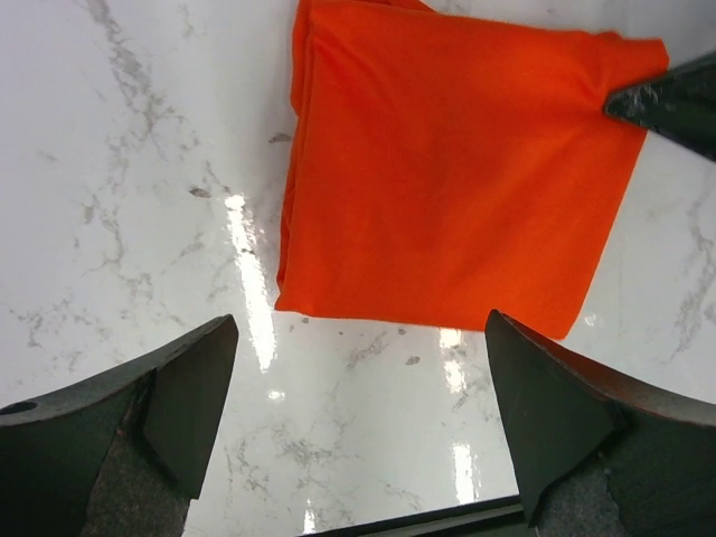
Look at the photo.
(1) Along the viewing direction, how far away is the shirt at pixel (448, 180), in mm? Return JSON.
Solution: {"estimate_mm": 277}
(2) Tell me if the spot at (45, 319) is nearer to the camera than 100 mm. Return JSON.
Solution: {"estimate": false}
(3) the spot at (186, 256) further than 220 mm from cam
Return JSON.
Solution: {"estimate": true}
(4) For my depth test, please say which of the spot at (525, 21) and the spot at (525, 385) is the farther object. Return JSON.
Solution: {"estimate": "spot at (525, 21)"}
(5) Report the depth value at the spot at (489, 158). (in mm) Return JSON.
Solution: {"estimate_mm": 275}
